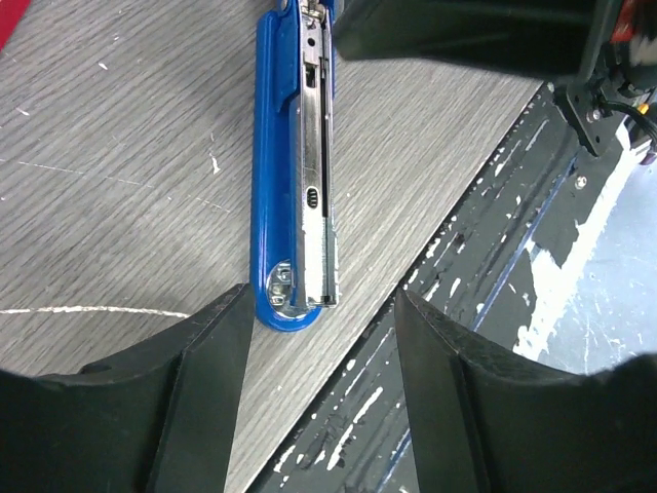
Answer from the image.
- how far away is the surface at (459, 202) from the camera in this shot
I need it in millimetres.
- Approximately 262 millimetres.
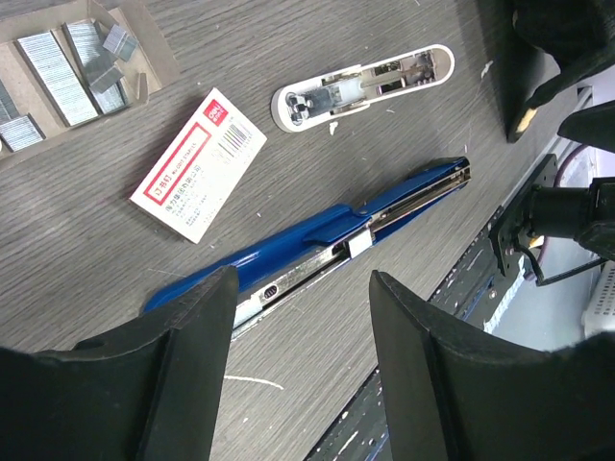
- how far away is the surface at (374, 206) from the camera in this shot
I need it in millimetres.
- Approximately 264 millimetres.
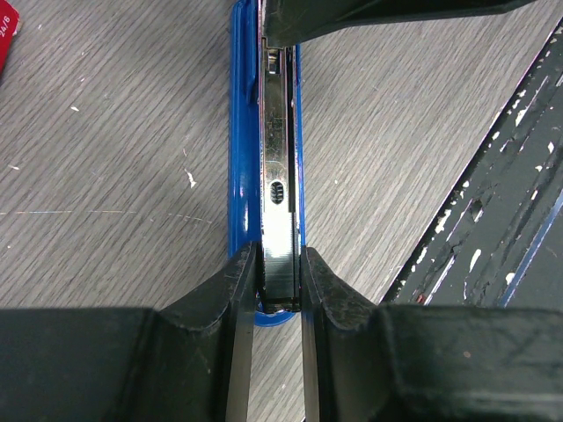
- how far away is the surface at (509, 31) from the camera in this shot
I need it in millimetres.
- Approximately 206 millimetres.
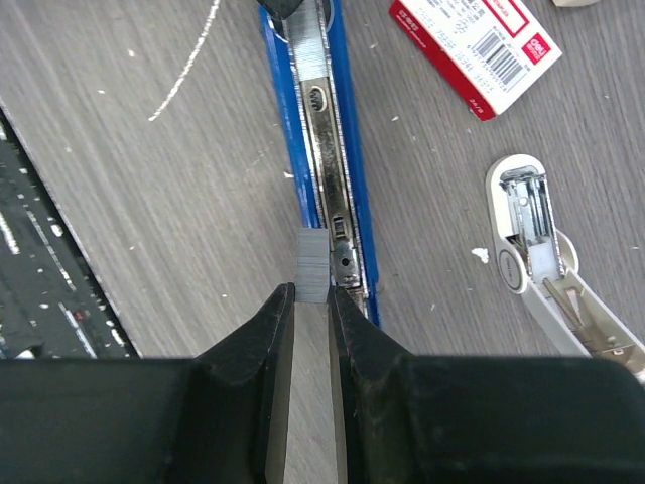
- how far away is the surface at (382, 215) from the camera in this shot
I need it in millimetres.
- Approximately 201 millimetres.
